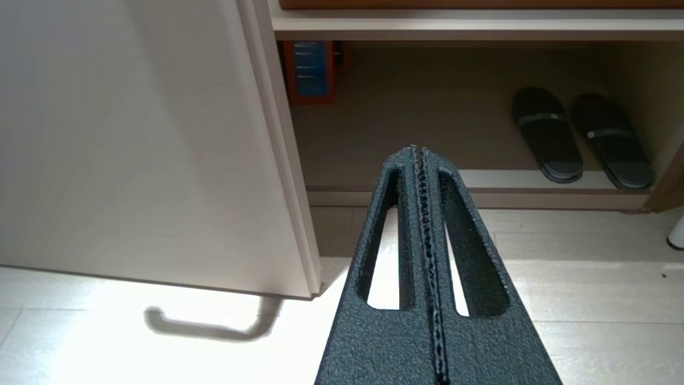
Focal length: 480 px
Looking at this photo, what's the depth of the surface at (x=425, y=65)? 1215 mm
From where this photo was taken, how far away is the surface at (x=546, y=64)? 1181 mm
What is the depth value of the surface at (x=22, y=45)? 563 mm
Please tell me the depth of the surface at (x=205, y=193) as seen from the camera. 713 mm
